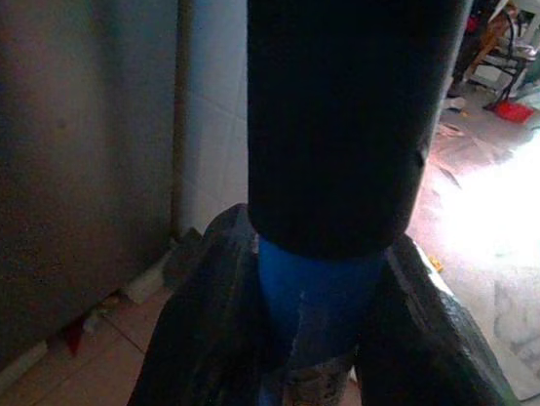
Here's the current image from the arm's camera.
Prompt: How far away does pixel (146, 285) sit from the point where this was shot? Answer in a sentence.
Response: In this image, the depth of pixel (146, 285) is roughly 100.4 centimeters.

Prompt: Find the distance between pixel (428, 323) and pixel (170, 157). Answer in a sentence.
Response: The estimated distance from pixel (170, 157) to pixel (428, 323) is 86.1 centimeters.

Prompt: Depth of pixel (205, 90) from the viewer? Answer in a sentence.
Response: From where the picture was taken, pixel (205, 90) is about 87.9 centimeters away.

